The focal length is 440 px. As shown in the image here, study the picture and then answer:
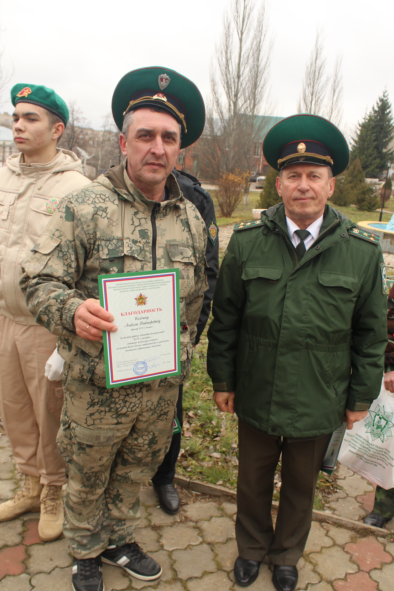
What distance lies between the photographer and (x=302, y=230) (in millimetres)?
2114

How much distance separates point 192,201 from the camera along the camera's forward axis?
2679 mm

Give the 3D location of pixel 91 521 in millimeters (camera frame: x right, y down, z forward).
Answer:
(-526, 1122, 2164)

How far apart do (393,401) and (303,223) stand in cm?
118

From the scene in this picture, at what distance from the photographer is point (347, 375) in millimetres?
2177

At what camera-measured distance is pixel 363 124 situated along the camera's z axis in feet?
129

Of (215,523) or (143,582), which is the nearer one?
(143,582)

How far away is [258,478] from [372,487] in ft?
4.90

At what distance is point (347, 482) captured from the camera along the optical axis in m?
3.33

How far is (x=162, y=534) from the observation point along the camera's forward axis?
8.70 ft

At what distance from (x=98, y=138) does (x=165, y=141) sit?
3491 cm

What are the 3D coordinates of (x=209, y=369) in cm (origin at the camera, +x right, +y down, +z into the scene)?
(7, 39, 231)

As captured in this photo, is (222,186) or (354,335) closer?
(354,335)

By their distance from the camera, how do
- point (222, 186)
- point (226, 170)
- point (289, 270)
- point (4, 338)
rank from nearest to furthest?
point (289, 270) < point (4, 338) < point (222, 186) < point (226, 170)

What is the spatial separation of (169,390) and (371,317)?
103cm

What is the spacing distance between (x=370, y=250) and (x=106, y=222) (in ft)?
4.05

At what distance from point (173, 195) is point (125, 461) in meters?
1.32

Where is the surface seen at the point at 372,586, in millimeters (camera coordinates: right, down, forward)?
(954, 1582, 2338)

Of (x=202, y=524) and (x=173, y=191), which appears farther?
(x=202, y=524)

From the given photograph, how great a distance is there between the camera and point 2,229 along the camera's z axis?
7.87 feet

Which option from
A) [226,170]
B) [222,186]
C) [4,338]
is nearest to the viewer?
[4,338]

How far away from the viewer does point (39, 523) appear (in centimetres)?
261

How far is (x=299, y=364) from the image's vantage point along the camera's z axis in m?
2.06
